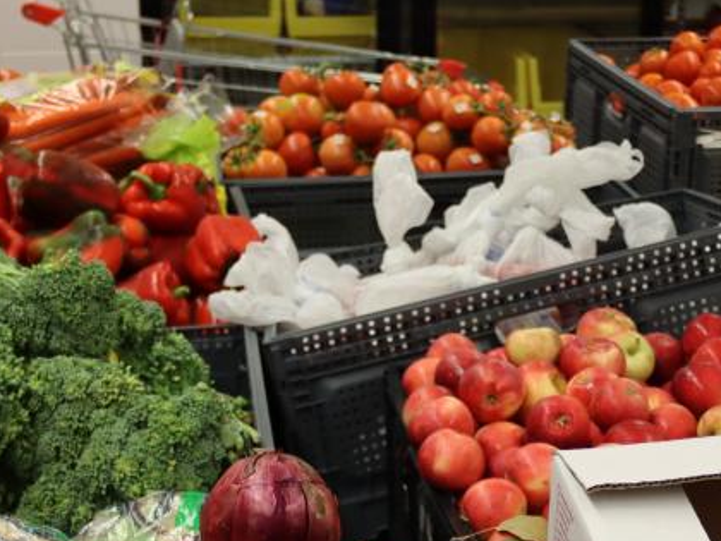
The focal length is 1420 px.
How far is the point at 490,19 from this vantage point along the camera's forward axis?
5719 millimetres

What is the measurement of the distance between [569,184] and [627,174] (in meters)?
0.12

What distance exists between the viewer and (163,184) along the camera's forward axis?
2.77 metres

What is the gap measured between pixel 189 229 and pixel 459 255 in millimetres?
602

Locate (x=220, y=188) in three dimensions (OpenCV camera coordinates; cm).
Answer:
(-28, -16, 291)

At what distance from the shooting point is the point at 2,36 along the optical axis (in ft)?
15.7

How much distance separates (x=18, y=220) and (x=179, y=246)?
291mm

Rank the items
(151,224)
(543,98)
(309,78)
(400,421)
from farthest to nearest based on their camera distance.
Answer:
1. (543,98)
2. (309,78)
3. (151,224)
4. (400,421)

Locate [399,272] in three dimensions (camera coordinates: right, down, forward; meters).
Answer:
(0.07, 0.00, 2.38)

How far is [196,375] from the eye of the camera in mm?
2192

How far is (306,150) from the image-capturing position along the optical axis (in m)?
3.29

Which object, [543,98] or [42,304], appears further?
[543,98]

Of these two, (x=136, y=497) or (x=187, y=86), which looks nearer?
(x=136, y=497)

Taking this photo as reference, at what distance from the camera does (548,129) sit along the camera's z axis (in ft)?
10.9

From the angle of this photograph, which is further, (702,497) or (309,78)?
(309,78)

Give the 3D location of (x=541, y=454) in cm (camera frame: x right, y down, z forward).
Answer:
(21, 21, 160)

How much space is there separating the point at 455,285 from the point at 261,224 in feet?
1.71

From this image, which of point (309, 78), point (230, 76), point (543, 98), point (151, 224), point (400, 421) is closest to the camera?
point (400, 421)

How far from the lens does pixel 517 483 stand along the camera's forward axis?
62.8 inches

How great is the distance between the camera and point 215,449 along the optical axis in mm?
1968

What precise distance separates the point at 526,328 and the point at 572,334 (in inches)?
2.6

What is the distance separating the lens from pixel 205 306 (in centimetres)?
254

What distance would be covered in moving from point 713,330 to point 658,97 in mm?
980
